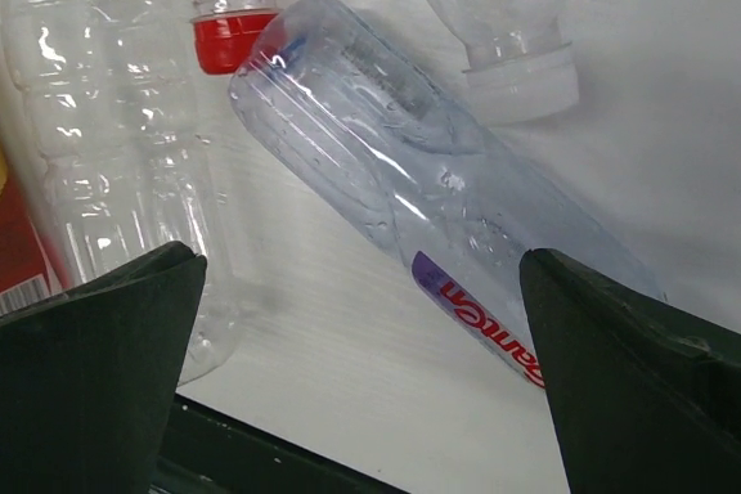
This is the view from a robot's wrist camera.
**To line the white cap seen at (522, 89) up horizontally with the red cap seen at (227, 34) in the image, which way should it not slide, right or left?
A: right B: left**
A: right

**Interpolating halfway from the red cap seen at (227, 34) toward the white cap seen at (522, 89), is the new point to the left or right of where you started?
A: left B: right**
B: right

